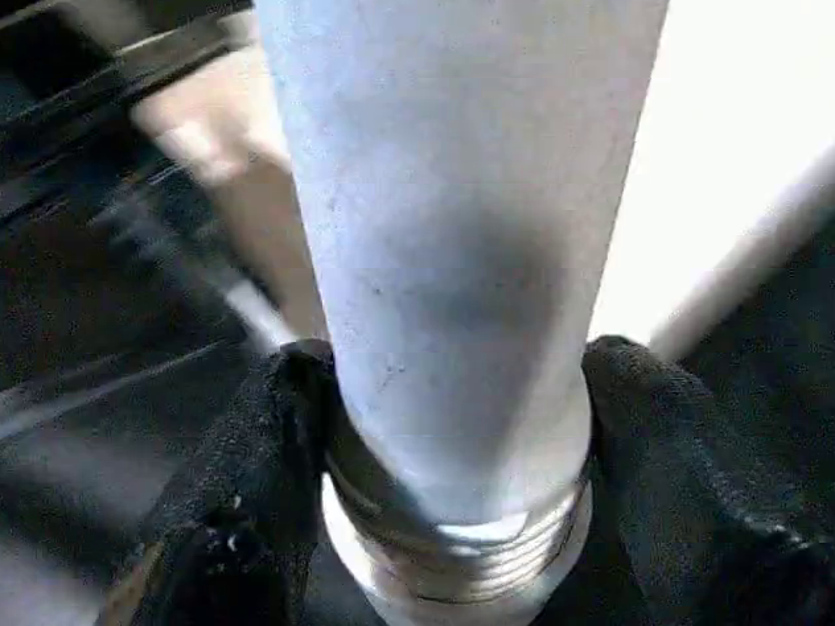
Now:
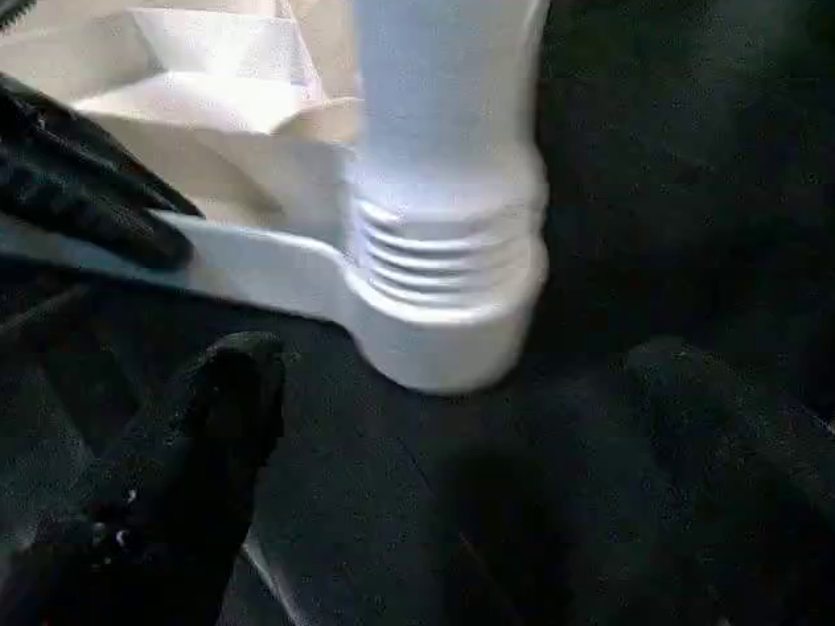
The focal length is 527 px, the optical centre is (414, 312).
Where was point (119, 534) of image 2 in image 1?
on the gripper
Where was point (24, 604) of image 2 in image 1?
on the gripper
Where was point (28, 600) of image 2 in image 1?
on the gripper
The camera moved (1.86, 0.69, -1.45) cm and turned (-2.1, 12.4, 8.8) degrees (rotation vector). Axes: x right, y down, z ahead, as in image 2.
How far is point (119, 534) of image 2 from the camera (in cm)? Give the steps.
In image 1: it moves with the camera, so can't triangulate
Depth by eye ≈ 5.5 cm
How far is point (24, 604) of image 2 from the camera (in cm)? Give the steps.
In image 1: it moves with the camera, so can't triangulate
Depth by eye ≈ 4.8 cm
